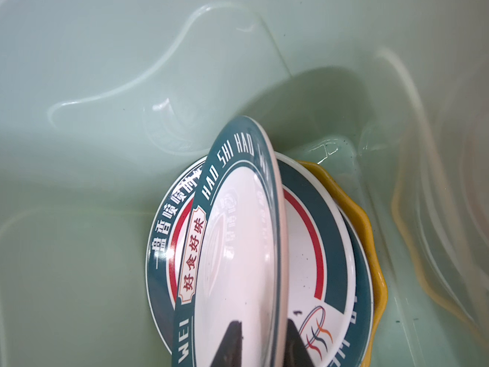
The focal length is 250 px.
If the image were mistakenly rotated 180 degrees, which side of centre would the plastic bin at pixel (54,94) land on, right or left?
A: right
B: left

A

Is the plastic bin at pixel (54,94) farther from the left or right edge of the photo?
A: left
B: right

B

